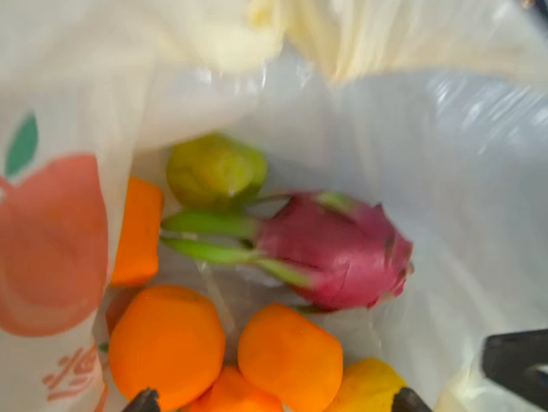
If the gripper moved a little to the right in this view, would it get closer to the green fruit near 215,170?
No
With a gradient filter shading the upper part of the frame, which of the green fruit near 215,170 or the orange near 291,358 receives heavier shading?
The green fruit
